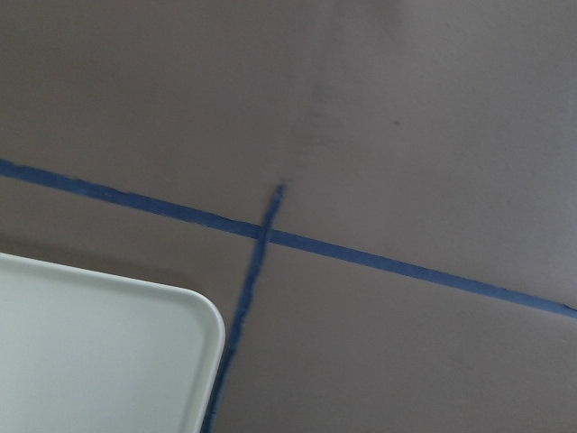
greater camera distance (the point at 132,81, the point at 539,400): The point at 539,400.
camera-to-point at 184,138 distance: 28.9 cm.
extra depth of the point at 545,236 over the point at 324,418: 5.1 cm.
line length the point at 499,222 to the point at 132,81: 30.9 cm.
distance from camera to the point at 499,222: 35.8 cm.
